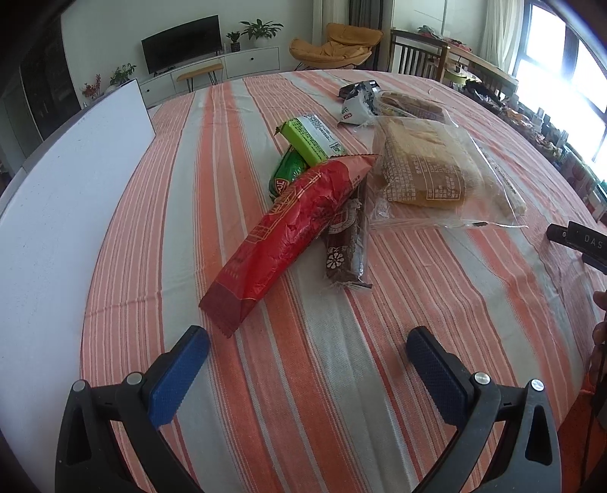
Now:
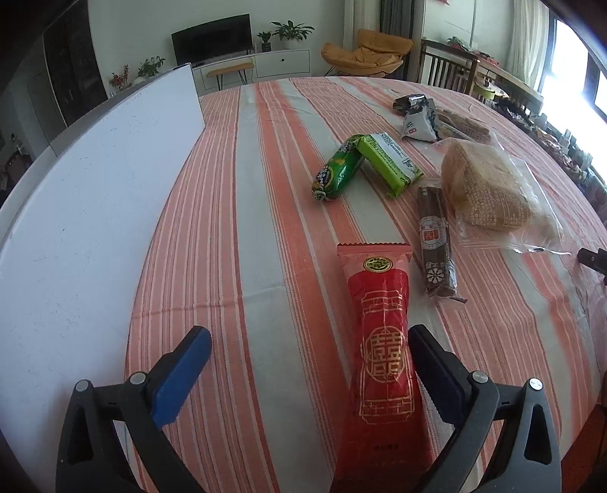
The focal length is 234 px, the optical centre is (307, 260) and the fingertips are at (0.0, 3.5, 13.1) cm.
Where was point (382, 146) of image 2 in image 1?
[309, 130]
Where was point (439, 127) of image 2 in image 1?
[380, 110]
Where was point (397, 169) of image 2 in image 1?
[323, 154]
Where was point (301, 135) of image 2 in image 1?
[236, 134]
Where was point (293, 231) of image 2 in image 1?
[208, 230]
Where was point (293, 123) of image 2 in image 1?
[232, 124]
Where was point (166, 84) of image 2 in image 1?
[116, 100]
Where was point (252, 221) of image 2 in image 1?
[176, 223]
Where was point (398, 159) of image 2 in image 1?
[325, 143]
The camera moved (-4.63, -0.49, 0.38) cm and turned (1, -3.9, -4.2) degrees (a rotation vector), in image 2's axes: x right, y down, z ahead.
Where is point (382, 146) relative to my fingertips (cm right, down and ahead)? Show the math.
Same point in image 1: (309, 130)
Lens distortion: too large to triangulate
Depth ≈ 16.2 cm
Right of the camera ≈ 6.0 cm
Down from the camera ≈ -8.9 cm
From the fingertips = (right, down, depth) − fingertips = (6.0, -8.9, 16.2) − (0.0, 3.5, 13.1) = (6.0, -12.4, 3.1) cm
Between the fingers? no
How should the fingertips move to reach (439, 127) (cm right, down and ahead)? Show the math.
Same point in image 1: (380, 110)
Lens distortion: too large to triangulate
Depth ≈ 21.1 cm
Right of the camera ≈ 15.6 cm
Down from the camera ≈ -15.7 cm
From the fingertips = (right, down, depth) − fingertips = (15.6, -15.7, 21.1) − (0.0, 3.5, 13.1) = (15.6, -19.2, 8.0) cm
Between the fingers? no
